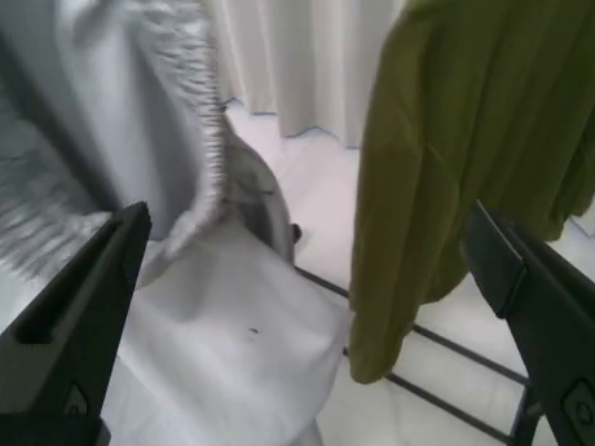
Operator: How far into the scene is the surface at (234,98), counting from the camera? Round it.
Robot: 174 cm
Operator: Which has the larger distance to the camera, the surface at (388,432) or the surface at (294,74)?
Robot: The surface at (294,74)
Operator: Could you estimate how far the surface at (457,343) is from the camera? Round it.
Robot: 106 cm
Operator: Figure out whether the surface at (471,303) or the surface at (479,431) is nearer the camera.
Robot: The surface at (479,431)
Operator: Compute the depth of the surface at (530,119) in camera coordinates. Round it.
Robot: 45 cm
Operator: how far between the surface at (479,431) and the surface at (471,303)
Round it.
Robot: 32 cm
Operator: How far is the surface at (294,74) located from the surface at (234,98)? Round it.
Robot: 42 cm
